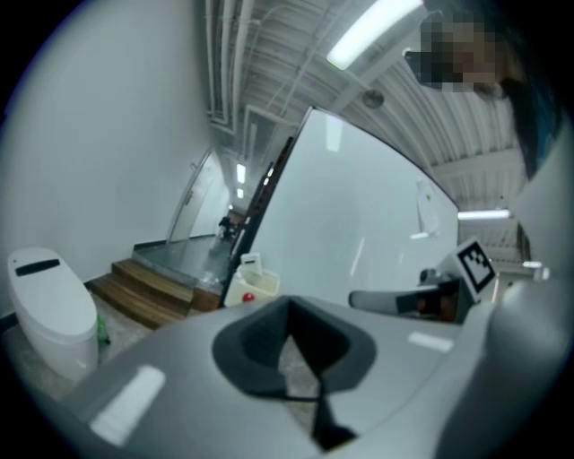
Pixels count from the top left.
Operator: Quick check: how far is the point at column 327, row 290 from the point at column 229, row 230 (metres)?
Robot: 4.304 m or so.
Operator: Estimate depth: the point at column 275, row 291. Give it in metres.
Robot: Approximately 0.331 m.
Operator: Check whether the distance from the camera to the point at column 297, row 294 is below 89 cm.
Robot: Yes.
